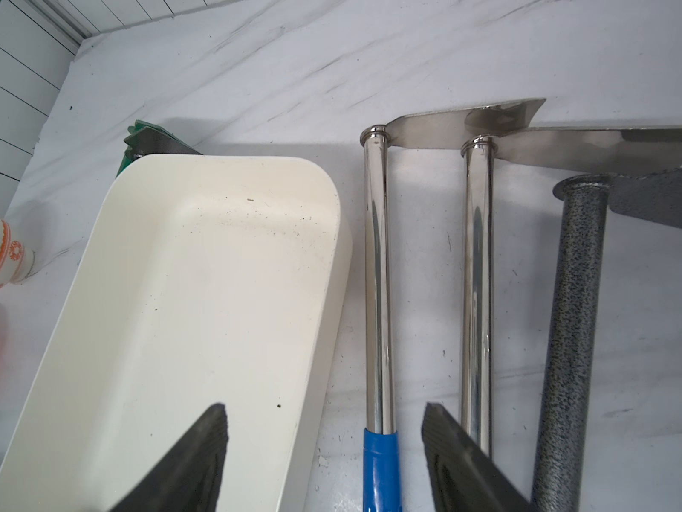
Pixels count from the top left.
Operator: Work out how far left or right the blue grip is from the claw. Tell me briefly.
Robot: Maybe 38 mm to the right.
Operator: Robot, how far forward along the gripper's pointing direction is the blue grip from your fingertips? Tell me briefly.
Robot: I'd say 62 mm.
